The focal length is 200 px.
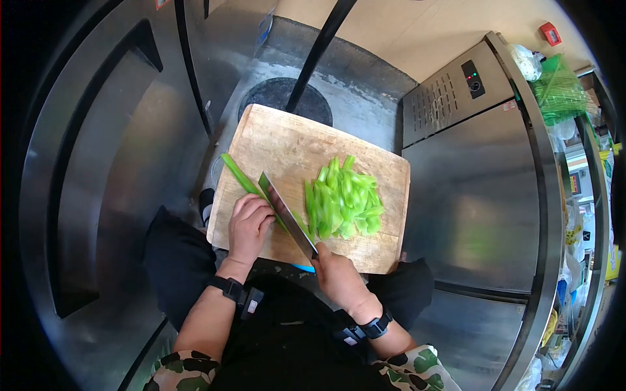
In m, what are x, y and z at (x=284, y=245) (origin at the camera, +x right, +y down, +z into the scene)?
(-0.078, 0.096, 0.416)

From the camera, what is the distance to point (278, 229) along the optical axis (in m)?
0.41

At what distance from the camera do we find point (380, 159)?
531mm

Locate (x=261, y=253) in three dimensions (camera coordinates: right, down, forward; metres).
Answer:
(-0.126, 0.113, 0.402)

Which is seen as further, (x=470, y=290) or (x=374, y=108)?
(x=374, y=108)

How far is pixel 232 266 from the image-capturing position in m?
0.32

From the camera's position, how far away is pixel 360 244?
484mm

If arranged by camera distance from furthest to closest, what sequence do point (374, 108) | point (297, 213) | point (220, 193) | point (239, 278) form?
1. point (374, 108)
2. point (297, 213)
3. point (220, 193)
4. point (239, 278)

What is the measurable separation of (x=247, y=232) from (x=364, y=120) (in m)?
0.93

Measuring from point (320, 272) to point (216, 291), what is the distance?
0.18 metres

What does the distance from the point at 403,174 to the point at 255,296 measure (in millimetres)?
498

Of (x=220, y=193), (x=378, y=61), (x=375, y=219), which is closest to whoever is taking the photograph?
(x=220, y=193)

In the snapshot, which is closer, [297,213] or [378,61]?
[297,213]

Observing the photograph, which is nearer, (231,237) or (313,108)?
(231,237)

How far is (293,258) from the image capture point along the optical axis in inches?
16.59

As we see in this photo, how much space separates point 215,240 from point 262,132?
0.26m

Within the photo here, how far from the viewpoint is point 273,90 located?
0.78 metres

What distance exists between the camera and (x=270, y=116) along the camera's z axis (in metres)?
0.43

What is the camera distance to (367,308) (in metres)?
0.27

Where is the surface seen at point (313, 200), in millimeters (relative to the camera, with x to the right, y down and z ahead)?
(-17, 0, 431)

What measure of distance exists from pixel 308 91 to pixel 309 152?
22.35 inches

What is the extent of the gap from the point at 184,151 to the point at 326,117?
662 mm

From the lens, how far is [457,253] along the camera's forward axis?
501mm
